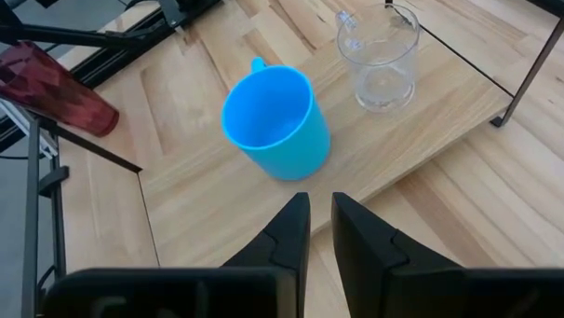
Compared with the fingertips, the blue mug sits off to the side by 3.7 cm left.
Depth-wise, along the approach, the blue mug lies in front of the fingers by 23.6 cm.
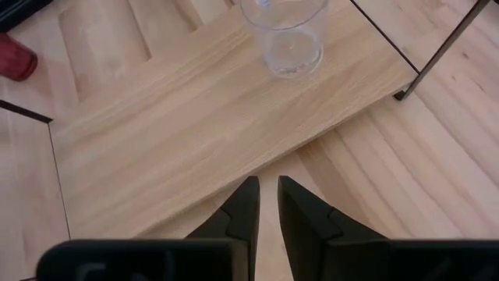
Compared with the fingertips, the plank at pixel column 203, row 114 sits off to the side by 6.2 cm left.
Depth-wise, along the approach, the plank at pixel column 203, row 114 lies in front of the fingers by 18.5 cm.
